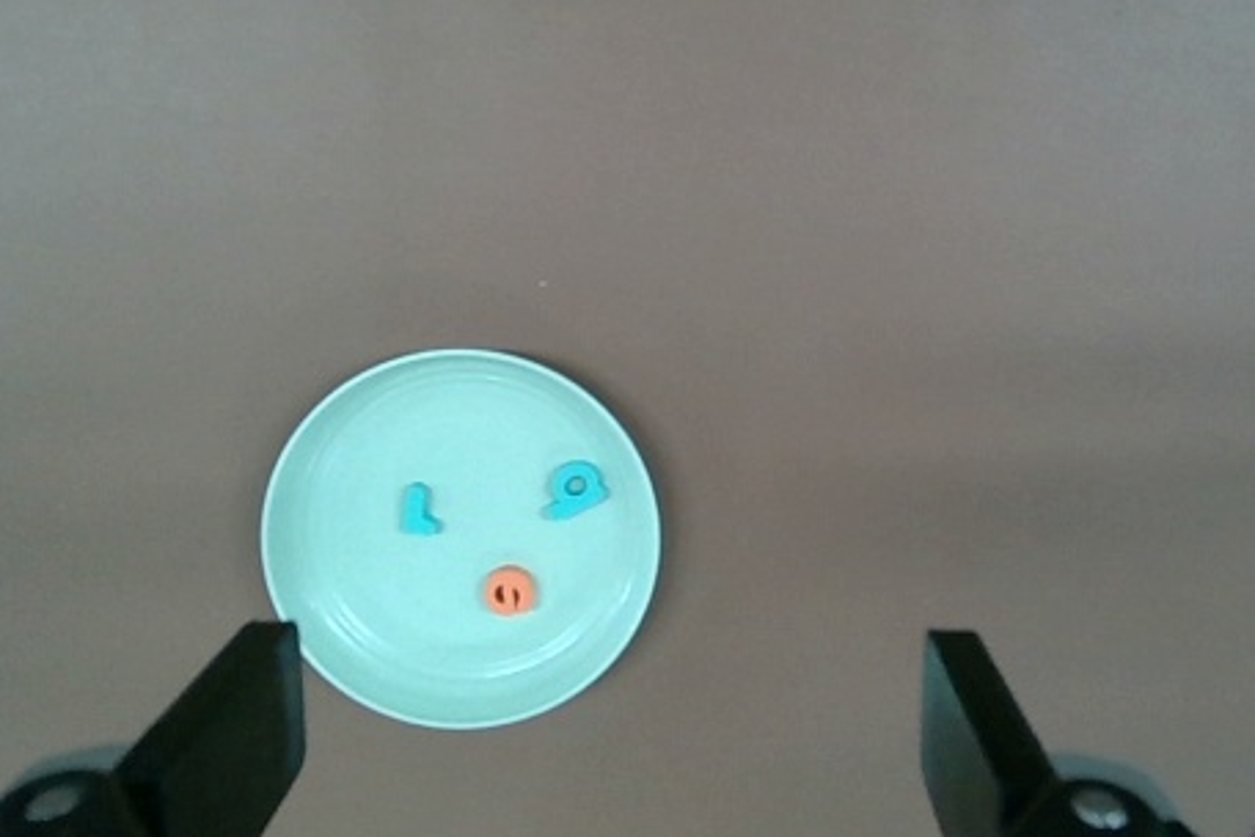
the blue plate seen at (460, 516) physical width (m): 0.20
